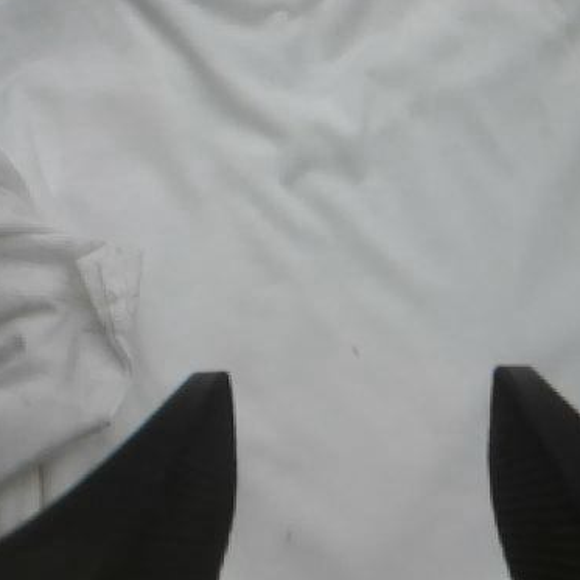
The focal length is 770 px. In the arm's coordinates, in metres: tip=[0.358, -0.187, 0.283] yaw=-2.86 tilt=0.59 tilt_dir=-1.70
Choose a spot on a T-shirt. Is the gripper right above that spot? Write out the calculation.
T-shirt: pixel (352, 150)
Where the gripper would land: (236, 385)
Offset right in the image ≈ 0.050 m
Offset up in the image ≈ 0.100 m
Image right, in the arm's axes = (cos(yaw), sin(yaw)) = (cos(-2.86), sin(-2.86)) = (-0.961, -0.278)
Image up, in the arm's axes = (-sin(yaw), cos(yaw)) = (0.278, -0.961)
Move = offset right × image right + offset up × image up = 0.050 × (-0.961, -0.278) + 0.100 × (0.278, -0.961) = (-0.020, -0.110) m
Target = tip + move = (0.358, -0.187) + (-0.020, -0.110) = (0.338, -0.297) m
Distance to move = √((-0.020)² + (-0.110)²) = 0.112 m
Lined up (within 0.02 m)? 0.112 ≥ 0.02, so no
